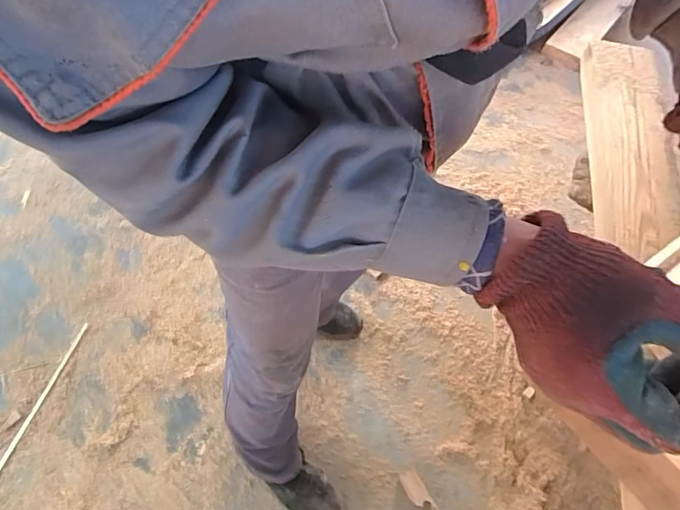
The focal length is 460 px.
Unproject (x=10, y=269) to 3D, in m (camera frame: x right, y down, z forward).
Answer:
(-1.006, 0.043, 1.300)

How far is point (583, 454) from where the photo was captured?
117.9cm

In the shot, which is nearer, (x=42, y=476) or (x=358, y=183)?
(x=358, y=183)

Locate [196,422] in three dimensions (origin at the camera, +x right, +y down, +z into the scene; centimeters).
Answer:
(-36.5, 41.6, 115.0)

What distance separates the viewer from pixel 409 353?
127.6cm

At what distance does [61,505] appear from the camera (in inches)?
40.81

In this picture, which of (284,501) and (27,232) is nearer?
(284,501)

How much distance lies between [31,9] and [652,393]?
1.052 feet

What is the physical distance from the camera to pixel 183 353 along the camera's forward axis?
4.030 feet

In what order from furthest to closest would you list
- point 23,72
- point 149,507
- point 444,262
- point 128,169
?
point 149,507 > point 444,262 > point 128,169 > point 23,72

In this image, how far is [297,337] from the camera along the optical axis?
64.5 centimetres

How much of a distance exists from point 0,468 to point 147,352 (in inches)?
16.54

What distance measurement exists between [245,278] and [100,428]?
2.854ft

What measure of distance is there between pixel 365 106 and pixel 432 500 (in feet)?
3.367

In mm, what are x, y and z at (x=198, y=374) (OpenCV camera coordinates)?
(-378, 314, 1203)

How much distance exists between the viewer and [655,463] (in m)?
0.592

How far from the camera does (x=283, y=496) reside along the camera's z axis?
1.068 meters

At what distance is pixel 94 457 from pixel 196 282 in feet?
1.648

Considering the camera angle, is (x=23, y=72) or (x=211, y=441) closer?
(x=23, y=72)

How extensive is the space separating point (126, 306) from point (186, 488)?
510 millimetres

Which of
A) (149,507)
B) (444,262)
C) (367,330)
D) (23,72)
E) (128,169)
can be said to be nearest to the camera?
(23,72)

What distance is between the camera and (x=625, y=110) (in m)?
0.992

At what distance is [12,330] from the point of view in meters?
1.212
